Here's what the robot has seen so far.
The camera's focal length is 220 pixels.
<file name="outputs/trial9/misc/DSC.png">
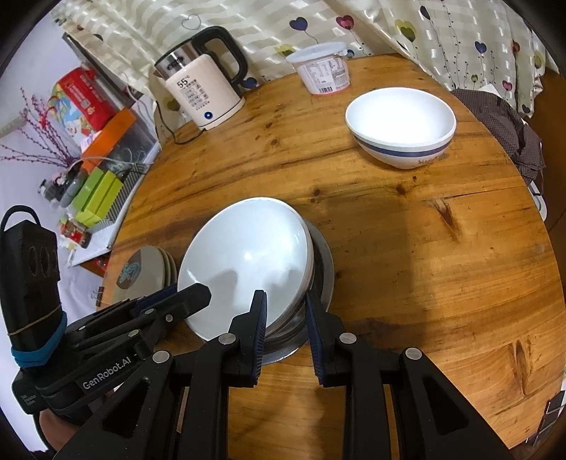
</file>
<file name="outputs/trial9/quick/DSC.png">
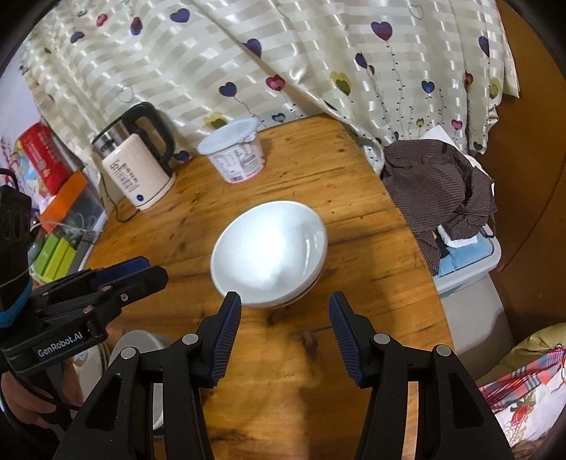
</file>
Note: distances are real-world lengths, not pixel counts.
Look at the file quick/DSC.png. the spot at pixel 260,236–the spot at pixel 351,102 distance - 49.7 centimeters
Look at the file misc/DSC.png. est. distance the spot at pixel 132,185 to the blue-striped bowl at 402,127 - 72.3 centimeters
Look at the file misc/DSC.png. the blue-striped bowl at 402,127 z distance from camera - 19.0 centimeters
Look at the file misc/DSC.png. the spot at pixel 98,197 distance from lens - 48.0 centimeters
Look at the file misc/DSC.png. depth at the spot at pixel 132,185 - 56.3 centimeters
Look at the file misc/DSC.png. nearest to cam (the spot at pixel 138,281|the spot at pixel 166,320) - The spot at pixel 166,320
